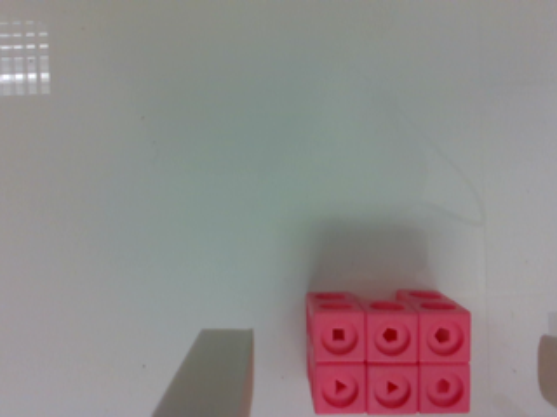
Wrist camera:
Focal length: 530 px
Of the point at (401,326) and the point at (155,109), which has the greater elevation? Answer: the point at (401,326)
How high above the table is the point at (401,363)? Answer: 3.5 centimetres
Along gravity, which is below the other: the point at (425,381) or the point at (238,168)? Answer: the point at (238,168)
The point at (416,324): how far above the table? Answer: 3.6 centimetres
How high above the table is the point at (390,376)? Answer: 3.4 centimetres
